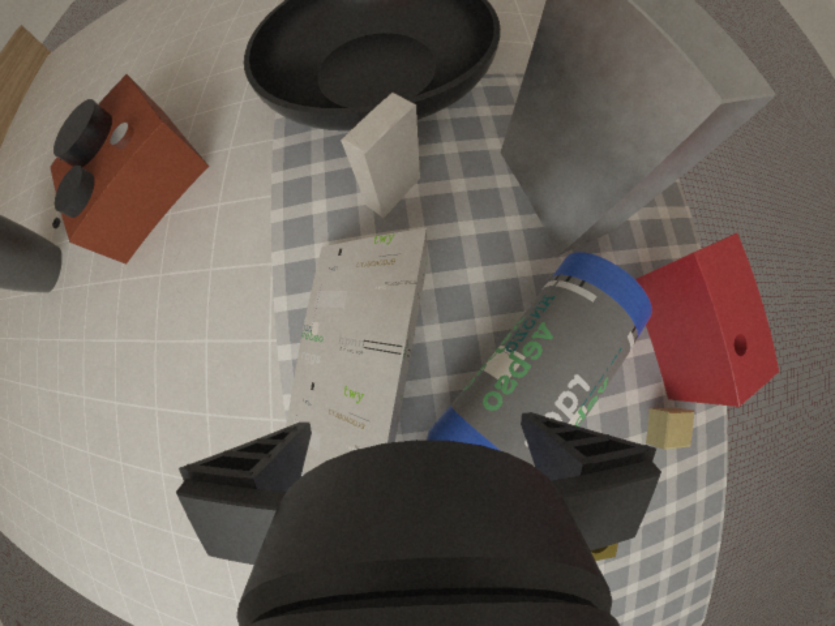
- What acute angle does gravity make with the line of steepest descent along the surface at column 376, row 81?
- About 90°
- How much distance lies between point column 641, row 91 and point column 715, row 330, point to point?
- About 0.116 metres
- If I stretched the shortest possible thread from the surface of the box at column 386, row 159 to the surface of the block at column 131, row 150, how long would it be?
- About 0.131 metres
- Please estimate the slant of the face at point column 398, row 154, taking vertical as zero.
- About 0°
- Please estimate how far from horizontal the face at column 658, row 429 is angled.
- About 90°
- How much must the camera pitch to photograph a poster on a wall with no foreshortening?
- About 82°
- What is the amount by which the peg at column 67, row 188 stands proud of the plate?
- About 0.013 metres
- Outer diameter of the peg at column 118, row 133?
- About 0.017 metres
